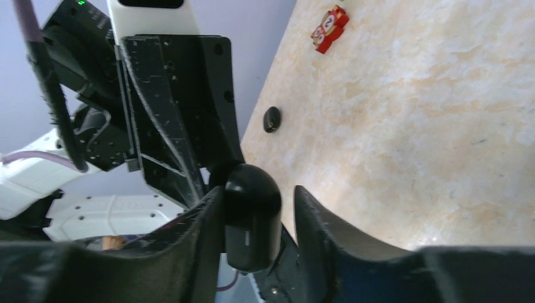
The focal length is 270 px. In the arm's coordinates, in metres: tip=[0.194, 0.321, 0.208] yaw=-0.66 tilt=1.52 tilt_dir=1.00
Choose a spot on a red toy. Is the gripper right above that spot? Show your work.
Red toy: at (327, 33)
Where the gripper would land: (260, 191)
Error right in the image ≈ -0.053 m (as if seen from straight overhead; perspective puts the point's pixel right of the landing spot)
Error up in the image ≈ 0.357 m
Image right, in the arm's axes = (cos(yaw), sin(yaw)) = (cos(-0.66), sin(-0.66)) = (0.790, -0.613)
Image up, in the arm's axes = (-sin(yaw), cos(yaw)) = (0.613, 0.790)
Move = error right × image right + error up × image up = -0.053 × (0.790, -0.613) + 0.357 × (0.613, 0.790) = (0.177, 0.315) m
New position = tip + move = (0.194, 0.321) + (0.177, 0.315) = (0.371, 0.636) m
Length of the move = √(0.177² + 0.315²) = 0.361 m
Lined up (within 0.02 m)? 0.361 ≥ 0.02, so no
